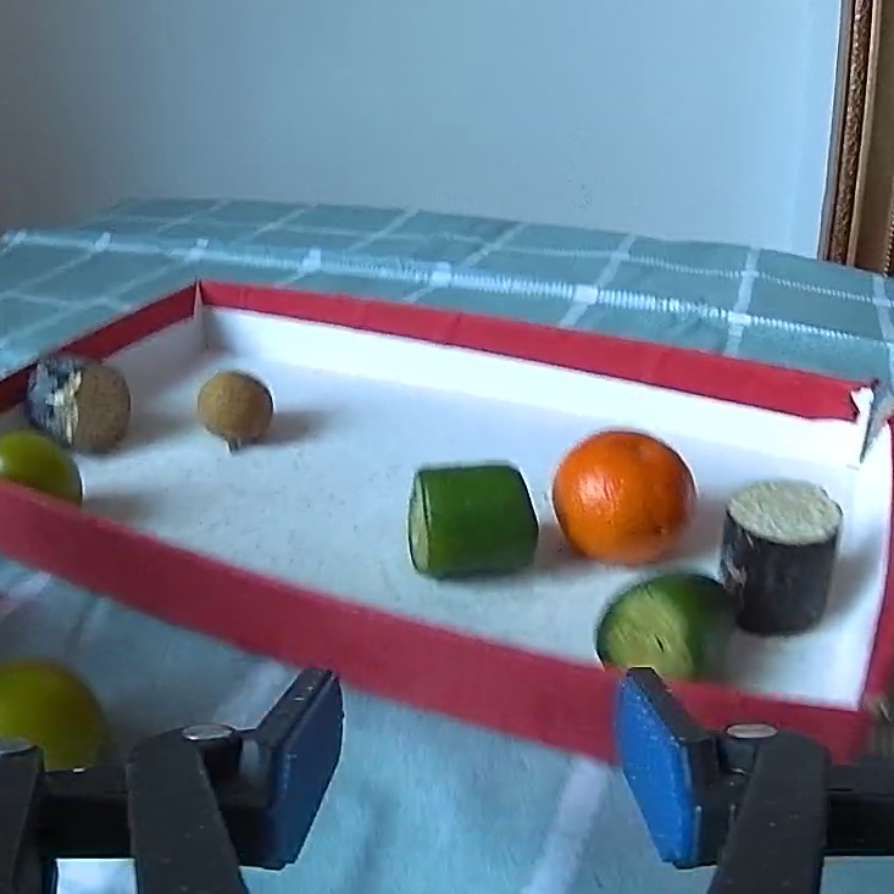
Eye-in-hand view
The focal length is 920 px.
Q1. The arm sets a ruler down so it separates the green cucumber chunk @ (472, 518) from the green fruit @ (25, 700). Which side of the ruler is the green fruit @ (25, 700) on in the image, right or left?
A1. left

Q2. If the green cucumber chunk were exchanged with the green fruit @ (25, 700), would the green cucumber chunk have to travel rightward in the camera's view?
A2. no

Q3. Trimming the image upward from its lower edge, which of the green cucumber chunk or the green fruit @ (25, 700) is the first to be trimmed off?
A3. the green fruit

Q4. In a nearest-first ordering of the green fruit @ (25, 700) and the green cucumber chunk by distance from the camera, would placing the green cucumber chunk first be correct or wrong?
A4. wrong

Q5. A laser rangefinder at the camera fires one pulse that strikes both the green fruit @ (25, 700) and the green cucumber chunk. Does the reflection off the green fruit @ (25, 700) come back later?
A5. no

